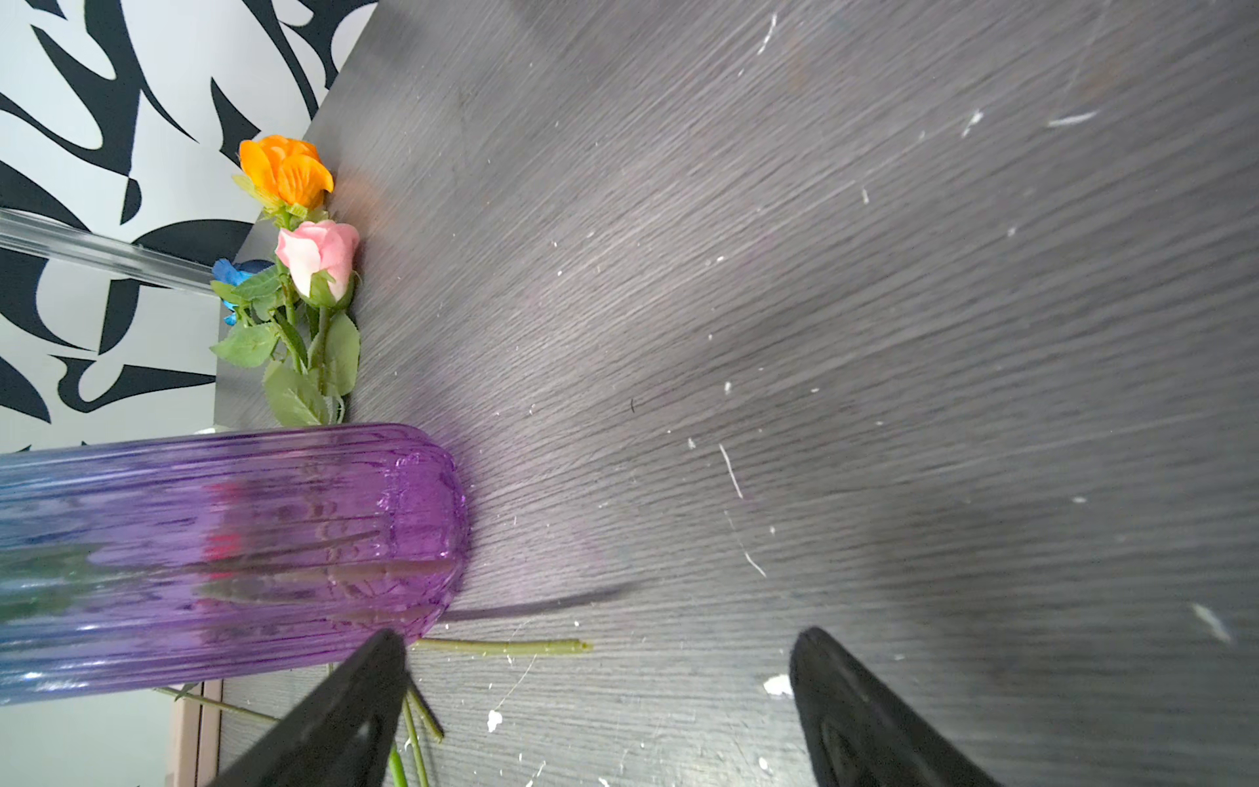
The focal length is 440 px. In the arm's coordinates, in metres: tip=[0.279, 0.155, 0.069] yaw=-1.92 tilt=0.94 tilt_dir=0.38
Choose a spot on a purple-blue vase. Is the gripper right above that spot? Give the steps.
Purple-blue vase: pixel (225, 545)
Spot straight below the gripper: (724, 598)
Error right in the picture: about -0.147 m
Error up in the picture: about 0.012 m
Picture right, in the arm's axes = (cos(yaw), sin(yaw)) = (cos(-1.92), sin(-1.92)) = (-0.342, -0.940)
Picture up, in the arm's axes = (-sin(yaw), cos(yaw)) = (0.940, -0.342)
Move = error right * picture right + error up * picture up = -0.147 * (-0.342, -0.940) + 0.012 * (0.940, -0.342) = (0.062, 0.134) m
Target = tip + move = (0.279, 0.155) + (0.062, 0.134) = (0.341, 0.289) m
Length of the move = sqrt(0.062^2 + 0.134^2) = 0.148 m
Lined up (within 0.02 m)? 0.148 >= 0.02, so no
